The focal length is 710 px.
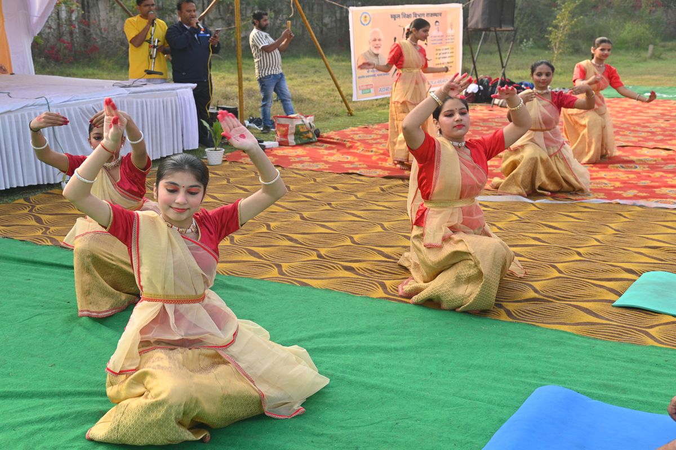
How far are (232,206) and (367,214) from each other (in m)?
2.83

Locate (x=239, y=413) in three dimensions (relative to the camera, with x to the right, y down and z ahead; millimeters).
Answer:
(-319, 610, 2307)

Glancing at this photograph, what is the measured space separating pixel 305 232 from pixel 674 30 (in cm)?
2029

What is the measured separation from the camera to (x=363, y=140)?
843 centimetres

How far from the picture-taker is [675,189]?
6.07 metres

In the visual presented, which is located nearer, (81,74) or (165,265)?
(165,265)

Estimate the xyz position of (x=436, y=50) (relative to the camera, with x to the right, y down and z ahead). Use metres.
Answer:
(1.61, -2.86, 11.71)

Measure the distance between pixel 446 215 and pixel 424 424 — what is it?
1418 mm

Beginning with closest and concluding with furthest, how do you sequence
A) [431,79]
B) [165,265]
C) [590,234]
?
[165,265]
[590,234]
[431,79]

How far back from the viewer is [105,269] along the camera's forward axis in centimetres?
330

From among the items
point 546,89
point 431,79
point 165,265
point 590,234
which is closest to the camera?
point 165,265

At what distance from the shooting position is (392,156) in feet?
23.7

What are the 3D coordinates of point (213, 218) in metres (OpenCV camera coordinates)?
(-0.43, -0.02, 2.48)

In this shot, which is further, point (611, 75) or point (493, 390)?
point (611, 75)

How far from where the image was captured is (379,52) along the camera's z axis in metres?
10.3

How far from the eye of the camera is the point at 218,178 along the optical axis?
6414mm

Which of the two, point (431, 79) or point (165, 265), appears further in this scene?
point (431, 79)

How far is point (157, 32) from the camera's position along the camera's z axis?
7.45 meters

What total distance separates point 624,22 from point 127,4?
14549 mm

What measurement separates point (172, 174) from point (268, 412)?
845 millimetres

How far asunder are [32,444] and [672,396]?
2.16 m

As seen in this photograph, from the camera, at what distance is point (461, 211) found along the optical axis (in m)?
3.57

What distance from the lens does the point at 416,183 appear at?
389cm
